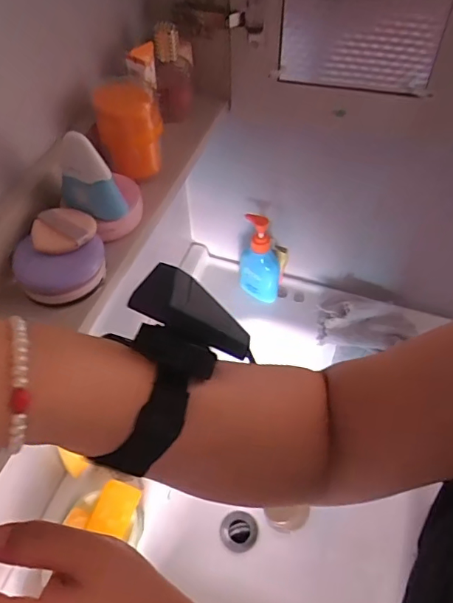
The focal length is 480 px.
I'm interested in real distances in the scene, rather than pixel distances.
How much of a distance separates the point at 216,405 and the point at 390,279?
61.5 centimetres

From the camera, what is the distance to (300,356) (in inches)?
32.54

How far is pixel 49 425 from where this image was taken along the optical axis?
8.20 inches

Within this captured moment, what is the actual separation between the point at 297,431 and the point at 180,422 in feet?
0.31

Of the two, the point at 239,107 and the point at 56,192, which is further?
the point at 239,107

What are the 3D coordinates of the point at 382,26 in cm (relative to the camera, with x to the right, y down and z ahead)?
(15.9, -28.2, 49.3)

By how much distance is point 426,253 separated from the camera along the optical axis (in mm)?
748

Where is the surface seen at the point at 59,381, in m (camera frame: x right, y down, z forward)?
(-0.072, 0.035, 0.208)

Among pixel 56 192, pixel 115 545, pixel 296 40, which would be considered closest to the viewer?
pixel 115 545

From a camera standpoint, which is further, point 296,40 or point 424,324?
point 424,324

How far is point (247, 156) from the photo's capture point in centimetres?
67.5

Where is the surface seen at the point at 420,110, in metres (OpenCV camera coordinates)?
(0.219, -0.215, 0.543)

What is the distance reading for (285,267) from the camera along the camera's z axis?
867 mm

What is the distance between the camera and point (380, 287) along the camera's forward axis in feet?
2.70

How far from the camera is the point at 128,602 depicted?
0.26m

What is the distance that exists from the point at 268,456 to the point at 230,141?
47.1 centimetres

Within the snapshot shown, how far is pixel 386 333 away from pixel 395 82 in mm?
396

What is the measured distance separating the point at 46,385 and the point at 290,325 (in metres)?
0.65

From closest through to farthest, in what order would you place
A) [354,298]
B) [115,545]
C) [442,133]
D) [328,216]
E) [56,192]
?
1. [115,545]
2. [56,192]
3. [442,133]
4. [328,216]
5. [354,298]

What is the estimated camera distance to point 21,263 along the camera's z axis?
1.288 feet

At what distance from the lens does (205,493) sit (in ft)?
0.97

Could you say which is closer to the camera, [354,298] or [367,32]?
[367,32]

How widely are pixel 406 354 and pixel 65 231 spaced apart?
280mm
